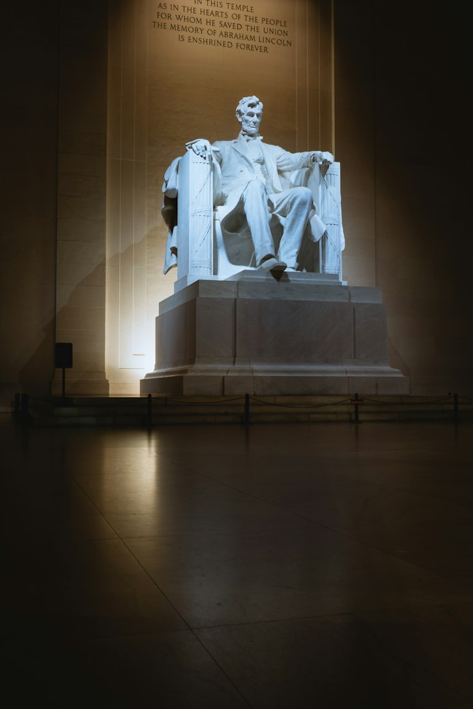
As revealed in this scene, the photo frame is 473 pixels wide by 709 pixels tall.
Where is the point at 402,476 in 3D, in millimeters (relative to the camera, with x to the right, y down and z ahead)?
(773, 566, 3558)

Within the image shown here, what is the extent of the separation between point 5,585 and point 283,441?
4.08 metres

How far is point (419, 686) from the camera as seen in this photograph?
112cm

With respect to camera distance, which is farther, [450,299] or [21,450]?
[450,299]

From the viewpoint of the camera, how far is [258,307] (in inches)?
377

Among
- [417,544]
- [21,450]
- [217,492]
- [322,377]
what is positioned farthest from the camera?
[322,377]

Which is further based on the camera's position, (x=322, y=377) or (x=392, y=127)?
(x=392, y=127)

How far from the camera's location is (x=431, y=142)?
1447 centimetres

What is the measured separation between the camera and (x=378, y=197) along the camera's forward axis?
46.0 ft

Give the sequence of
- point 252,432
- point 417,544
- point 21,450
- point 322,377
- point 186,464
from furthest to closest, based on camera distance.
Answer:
1. point 322,377
2. point 252,432
3. point 21,450
4. point 186,464
5. point 417,544

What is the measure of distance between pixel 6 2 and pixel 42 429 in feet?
27.6

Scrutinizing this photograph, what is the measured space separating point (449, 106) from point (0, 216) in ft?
28.1

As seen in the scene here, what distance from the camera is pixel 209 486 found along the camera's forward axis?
323 centimetres

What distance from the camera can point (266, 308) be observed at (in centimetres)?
960

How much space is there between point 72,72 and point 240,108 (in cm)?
327

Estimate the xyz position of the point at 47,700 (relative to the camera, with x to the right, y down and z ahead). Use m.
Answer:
(-0.27, 0.49, 1.09)

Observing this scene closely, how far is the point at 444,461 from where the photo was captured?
13.9 ft

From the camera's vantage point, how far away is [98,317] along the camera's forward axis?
12430 mm

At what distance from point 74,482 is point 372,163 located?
11818 mm

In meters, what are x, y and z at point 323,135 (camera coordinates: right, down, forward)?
(1.61, -4.05, 14.13)

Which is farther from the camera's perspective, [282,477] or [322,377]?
[322,377]

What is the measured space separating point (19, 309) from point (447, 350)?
7.66 meters

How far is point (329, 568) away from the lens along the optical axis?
181cm
